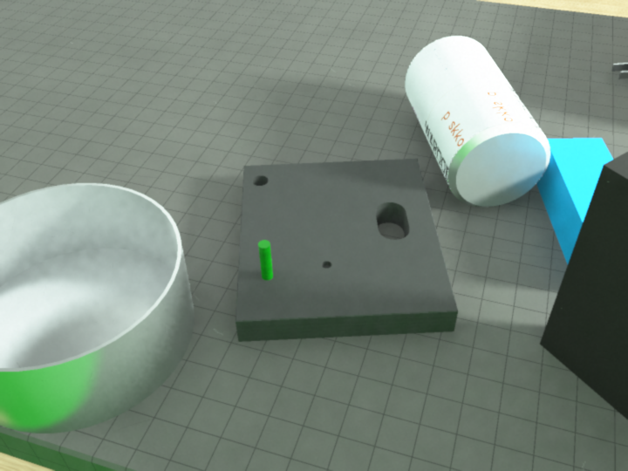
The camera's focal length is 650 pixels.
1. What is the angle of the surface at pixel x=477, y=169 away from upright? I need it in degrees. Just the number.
0
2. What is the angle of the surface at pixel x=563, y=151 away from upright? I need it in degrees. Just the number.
90
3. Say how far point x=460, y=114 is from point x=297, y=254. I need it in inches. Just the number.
5
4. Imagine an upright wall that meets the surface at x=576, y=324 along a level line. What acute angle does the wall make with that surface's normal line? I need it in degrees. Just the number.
90
